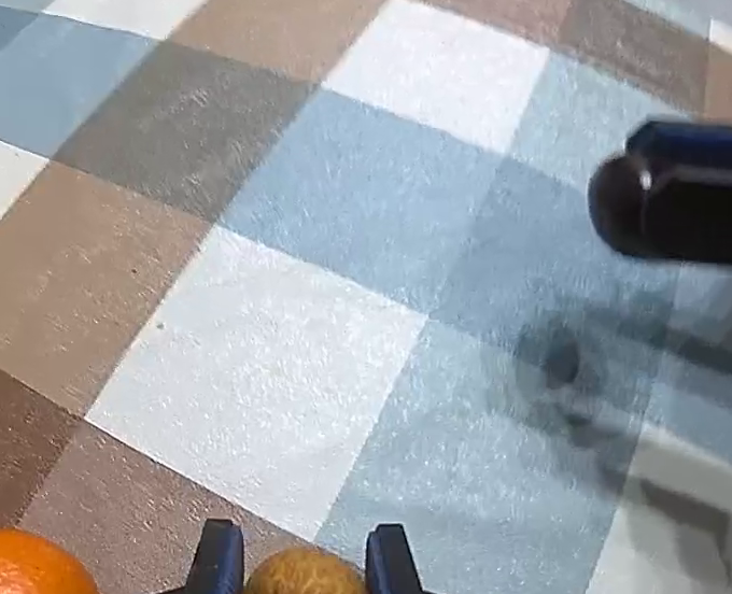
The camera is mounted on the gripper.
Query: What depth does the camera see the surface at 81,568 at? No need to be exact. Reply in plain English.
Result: About 14 cm.
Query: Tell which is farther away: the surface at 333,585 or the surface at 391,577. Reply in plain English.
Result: The farther one is the surface at 333,585.
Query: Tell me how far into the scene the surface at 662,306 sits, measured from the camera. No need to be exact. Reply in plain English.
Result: Approximately 21 cm.
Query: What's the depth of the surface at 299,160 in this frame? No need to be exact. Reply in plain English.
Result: Somewhere near 23 cm.
